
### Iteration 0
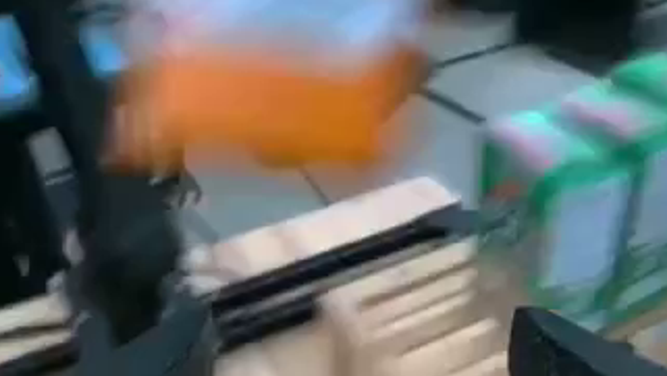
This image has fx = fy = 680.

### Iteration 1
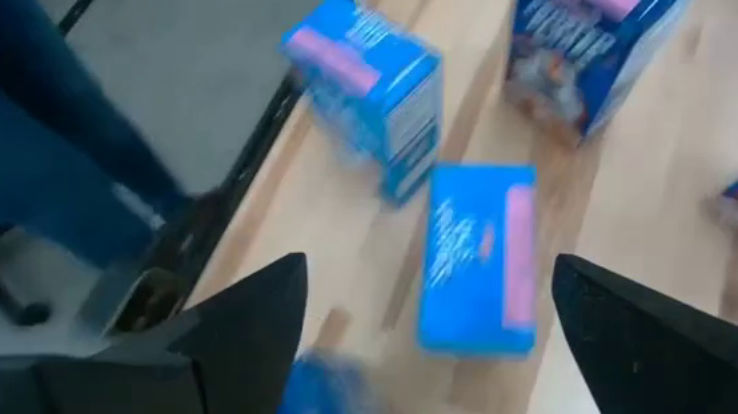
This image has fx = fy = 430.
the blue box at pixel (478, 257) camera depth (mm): 155
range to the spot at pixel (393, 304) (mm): 276
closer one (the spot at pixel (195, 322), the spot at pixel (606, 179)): spot at pixel (195, 322)
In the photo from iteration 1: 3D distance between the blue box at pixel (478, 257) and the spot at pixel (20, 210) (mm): 845
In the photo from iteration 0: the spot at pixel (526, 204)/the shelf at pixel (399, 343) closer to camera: spot at pixel (526, 204)
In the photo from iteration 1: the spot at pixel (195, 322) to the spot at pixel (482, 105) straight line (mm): 288
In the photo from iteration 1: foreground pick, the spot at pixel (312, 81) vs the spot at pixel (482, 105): spot at pixel (312, 81)
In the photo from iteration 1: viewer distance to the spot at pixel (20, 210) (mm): 734
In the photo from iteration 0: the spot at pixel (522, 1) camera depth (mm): 201
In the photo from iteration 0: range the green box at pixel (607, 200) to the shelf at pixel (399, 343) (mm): 145
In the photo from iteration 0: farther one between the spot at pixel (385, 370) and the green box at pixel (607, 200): spot at pixel (385, 370)
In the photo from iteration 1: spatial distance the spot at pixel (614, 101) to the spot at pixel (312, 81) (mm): 183
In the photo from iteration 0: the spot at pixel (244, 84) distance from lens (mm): 101
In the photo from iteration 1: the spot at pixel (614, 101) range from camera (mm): 253
